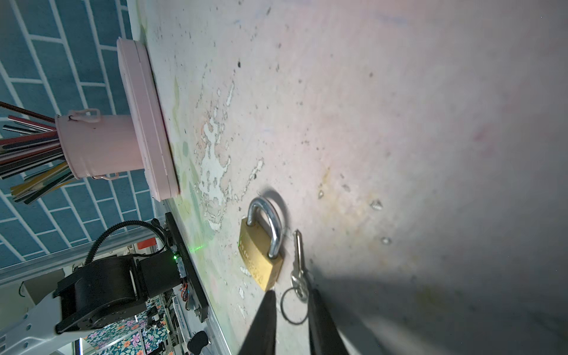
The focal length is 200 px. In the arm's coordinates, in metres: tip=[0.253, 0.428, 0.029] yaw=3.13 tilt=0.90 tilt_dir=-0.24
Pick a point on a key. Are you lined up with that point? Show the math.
Key: at (297, 245)
Where the gripper would land if it went straight down: (304, 288)
Offset right in the image ≈ -0.004 m
Offset up in the image ≈ 0.020 m
Image right, in the arm's axes = (cos(yaw), sin(yaw)) = (cos(3.13), sin(3.13)) = (-1.000, 0.012)
Image up, in the arm's axes = (-sin(yaw), cos(yaw)) = (-0.012, -1.000)
Move = offset right · image right + offset up · image up = -0.004 · (-1.000, 0.012) + 0.020 · (-0.012, -1.000) = (0.004, -0.020) m
New position = tip + move = (0.253, 0.428) + (0.004, -0.020) = (0.257, 0.408) m
Distance to move = √(0.004² + (-0.020)²) = 0.02040 m
Lined up (within 0.02 m)? 0.02040 ≥ 0.02, so no
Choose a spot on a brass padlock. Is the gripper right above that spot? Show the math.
Brass padlock: at (259, 261)
Where the gripper would land if it went straight down: (304, 288)
Offset right in the image ≈ -0.027 m
Offset up in the image ≈ 0.004 m
Image right, in the arm's axes = (cos(yaw), sin(yaw)) = (cos(3.13), sin(3.13)) = (-1.000, 0.012)
Image up, in the arm's axes = (-sin(yaw), cos(yaw)) = (-0.012, -1.000)
Move = offset right · image right + offset up · image up = -0.027 · (-1.000, 0.012) + 0.004 · (-0.012, -1.000) = (0.027, -0.004) m
New position = tip + move = (0.253, 0.428) + (0.027, -0.004) = (0.280, 0.424) m
Distance to move = √(0.027² + (-0.004)²) = 0.027 m
Lined up (within 0.02 m)? 0.027 ≥ 0.02, so no
